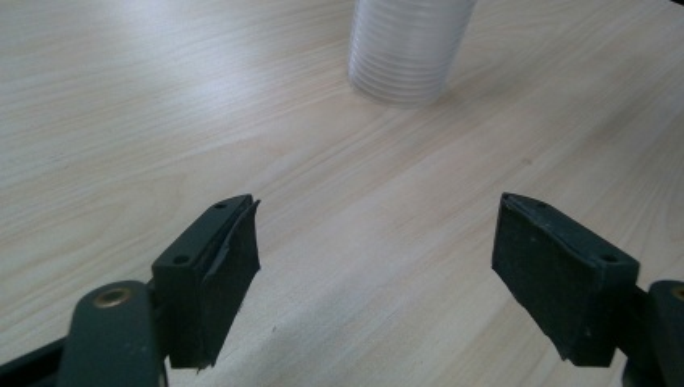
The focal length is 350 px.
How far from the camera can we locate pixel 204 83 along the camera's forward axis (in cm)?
22.6

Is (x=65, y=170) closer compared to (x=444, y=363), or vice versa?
(x=444, y=363)

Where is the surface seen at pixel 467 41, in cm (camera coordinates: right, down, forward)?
(10.8, -13.0, 29.8)

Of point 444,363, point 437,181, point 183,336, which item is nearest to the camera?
point 183,336

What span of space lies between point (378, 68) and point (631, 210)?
167 millimetres

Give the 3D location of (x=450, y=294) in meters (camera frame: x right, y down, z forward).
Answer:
(0.049, 0.045, 0.153)

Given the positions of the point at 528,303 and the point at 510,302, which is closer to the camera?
the point at 528,303

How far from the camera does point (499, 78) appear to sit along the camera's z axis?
267mm

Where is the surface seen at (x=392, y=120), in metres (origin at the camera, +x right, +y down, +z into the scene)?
(0.033, -0.046, 0.223)

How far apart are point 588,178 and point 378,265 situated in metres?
0.148

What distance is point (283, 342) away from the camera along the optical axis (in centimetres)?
13.4

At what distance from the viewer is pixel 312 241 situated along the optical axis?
162mm

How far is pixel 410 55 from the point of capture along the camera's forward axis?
202 mm

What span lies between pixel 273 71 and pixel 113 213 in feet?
0.449

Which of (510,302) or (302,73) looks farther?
(302,73)

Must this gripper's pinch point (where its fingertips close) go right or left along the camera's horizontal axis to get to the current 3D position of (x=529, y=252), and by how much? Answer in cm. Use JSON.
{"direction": "right", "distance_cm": 3.4}

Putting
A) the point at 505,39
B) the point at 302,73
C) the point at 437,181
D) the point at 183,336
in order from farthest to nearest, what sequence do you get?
the point at 505,39, the point at 302,73, the point at 437,181, the point at 183,336

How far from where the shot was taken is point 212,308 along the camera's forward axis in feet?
0.232

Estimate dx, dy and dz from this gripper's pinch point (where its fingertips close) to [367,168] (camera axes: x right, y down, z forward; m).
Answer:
(0.004, -0.020, 0.082)

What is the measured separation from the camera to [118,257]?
0.148 metres

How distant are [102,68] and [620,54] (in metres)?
0.419

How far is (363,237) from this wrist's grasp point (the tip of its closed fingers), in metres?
0.056

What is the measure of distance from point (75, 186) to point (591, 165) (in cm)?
29.0

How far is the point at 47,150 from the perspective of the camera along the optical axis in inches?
7.03

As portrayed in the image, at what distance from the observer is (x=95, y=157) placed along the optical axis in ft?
0.589

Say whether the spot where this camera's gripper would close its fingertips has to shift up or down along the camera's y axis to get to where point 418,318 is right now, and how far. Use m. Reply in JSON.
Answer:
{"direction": "down", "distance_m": 0.046}

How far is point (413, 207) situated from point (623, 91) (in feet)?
0.745
